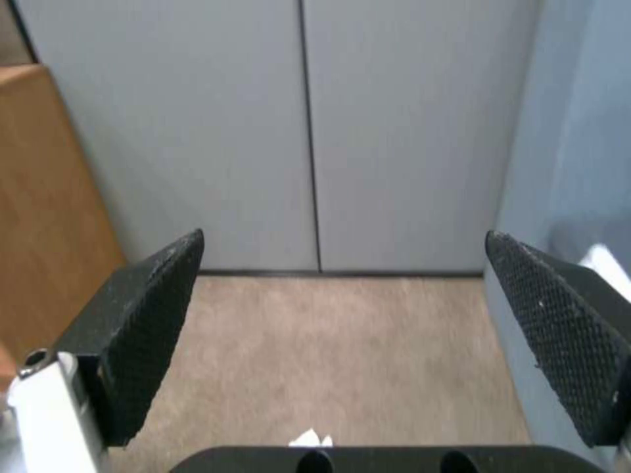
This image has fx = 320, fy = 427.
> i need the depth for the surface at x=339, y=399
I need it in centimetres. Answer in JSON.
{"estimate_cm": 61.8}
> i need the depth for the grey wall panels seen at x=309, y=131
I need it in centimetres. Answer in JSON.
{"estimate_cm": 68.2}
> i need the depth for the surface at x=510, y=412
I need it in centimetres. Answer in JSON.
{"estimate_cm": 57.1}
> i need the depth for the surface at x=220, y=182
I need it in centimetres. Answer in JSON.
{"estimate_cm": 77.6}
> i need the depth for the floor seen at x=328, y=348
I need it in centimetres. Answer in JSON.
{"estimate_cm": 69.7}
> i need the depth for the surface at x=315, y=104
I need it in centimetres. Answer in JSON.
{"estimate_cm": 65.2}
